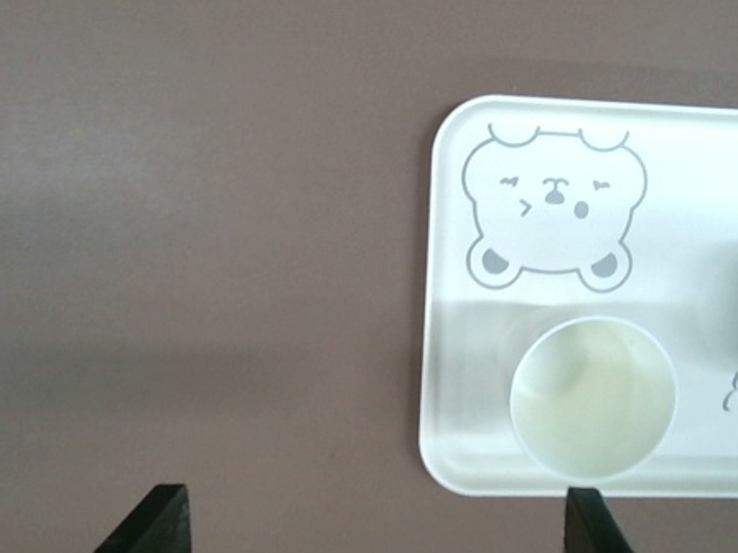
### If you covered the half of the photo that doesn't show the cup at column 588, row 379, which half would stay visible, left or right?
right

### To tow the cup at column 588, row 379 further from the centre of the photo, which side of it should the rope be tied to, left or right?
right

